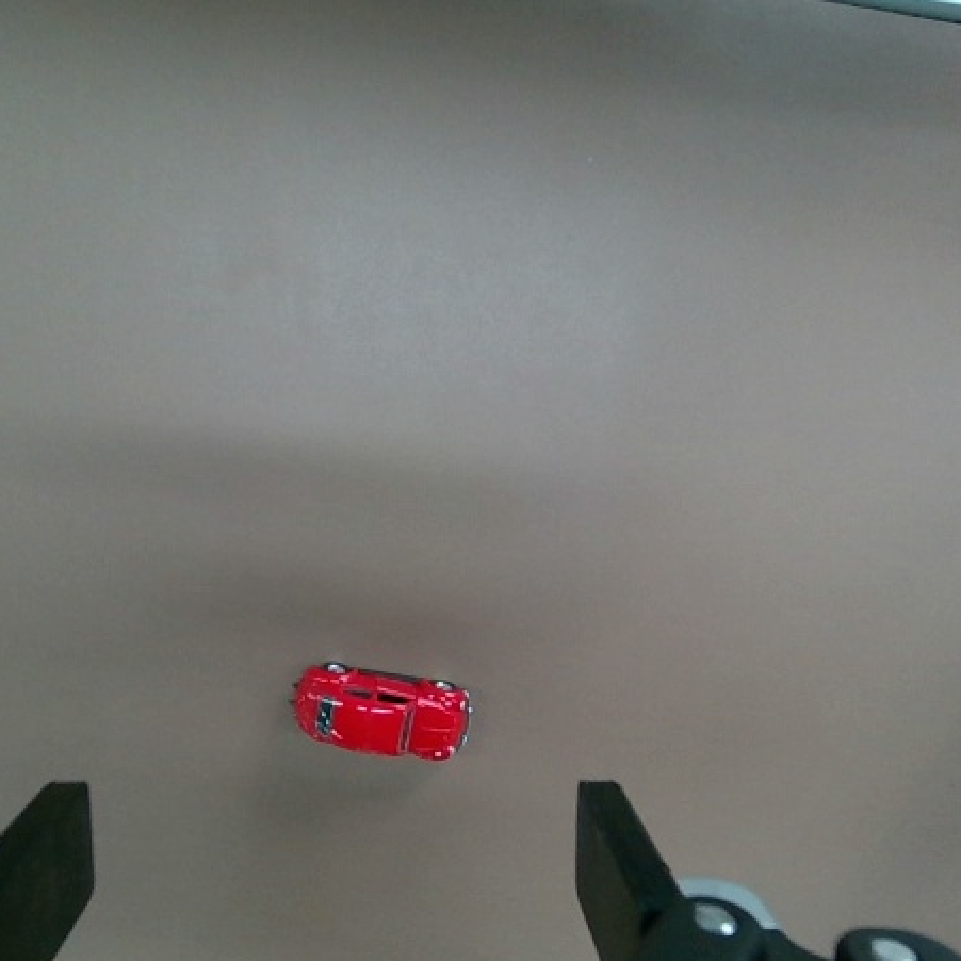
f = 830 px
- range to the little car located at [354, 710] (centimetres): 47
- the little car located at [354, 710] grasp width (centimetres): 5
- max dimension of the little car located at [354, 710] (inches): 4
